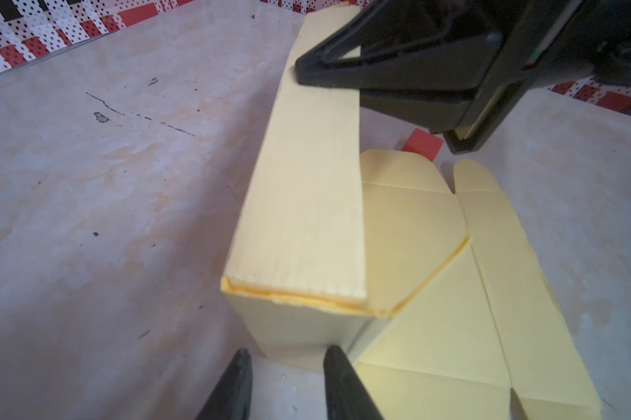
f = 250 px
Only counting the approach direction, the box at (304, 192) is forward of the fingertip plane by 21 millimetres.
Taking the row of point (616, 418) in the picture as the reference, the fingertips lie above it.
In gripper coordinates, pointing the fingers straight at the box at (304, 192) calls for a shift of 7 millimetres right and 56 millimetres up.
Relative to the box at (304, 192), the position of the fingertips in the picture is lower.
